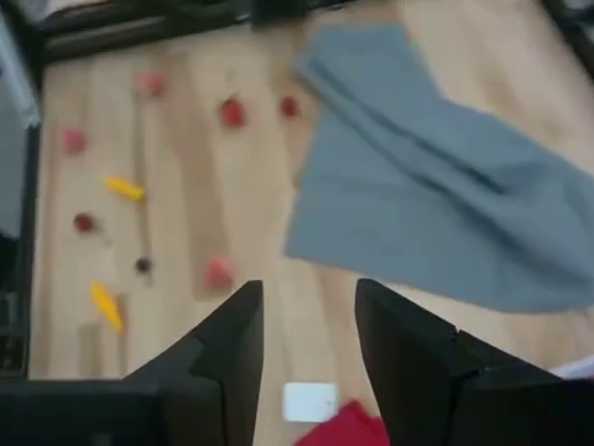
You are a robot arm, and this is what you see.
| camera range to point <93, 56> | 58.2 centimeters |
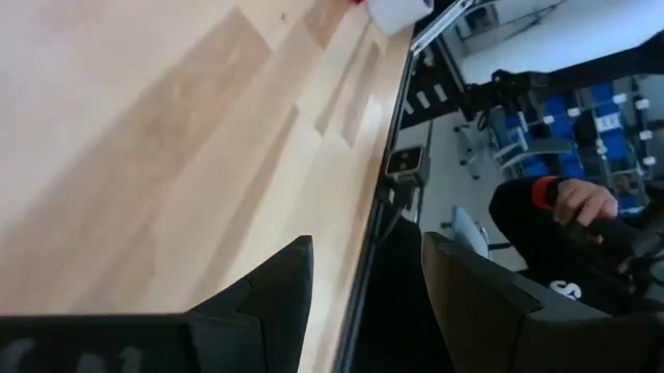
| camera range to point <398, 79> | 53.5 centimeters |
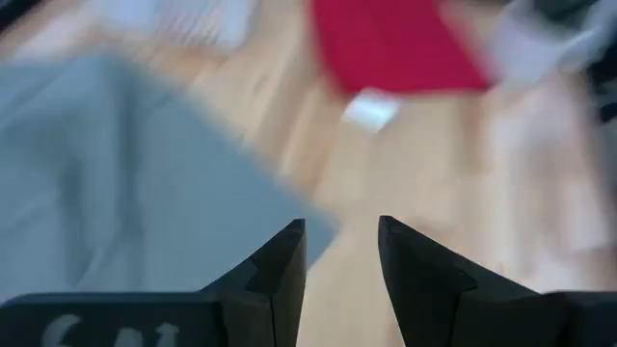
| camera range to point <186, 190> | 29.1 centimeters |
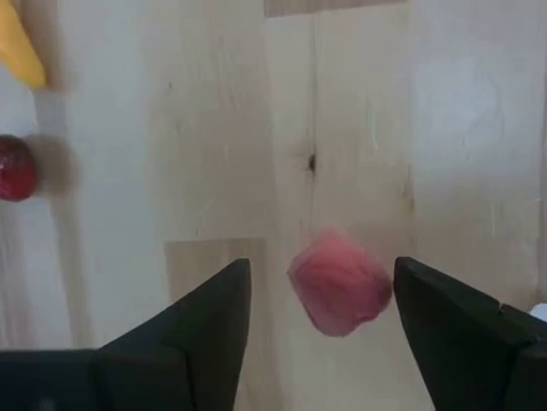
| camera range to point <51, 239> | 14.3 centimeters |
